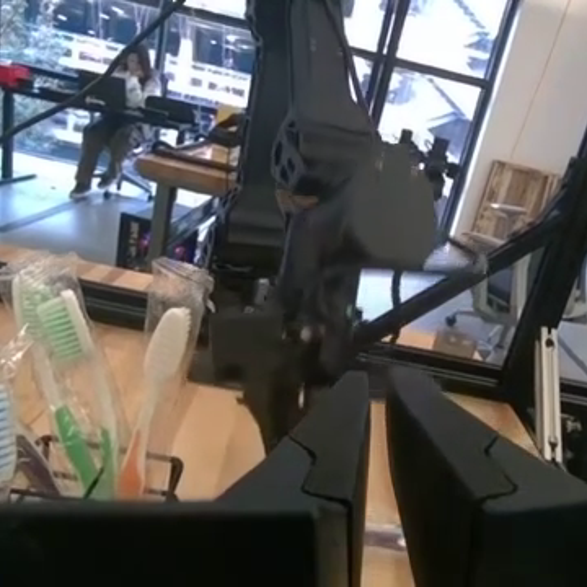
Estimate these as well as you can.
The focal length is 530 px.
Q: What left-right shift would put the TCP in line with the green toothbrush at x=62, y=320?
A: left 123 millimeters
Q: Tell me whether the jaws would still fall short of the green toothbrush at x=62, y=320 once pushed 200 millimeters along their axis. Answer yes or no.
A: no
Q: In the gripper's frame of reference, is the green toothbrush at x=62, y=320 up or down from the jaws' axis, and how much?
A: down 28 millimeters
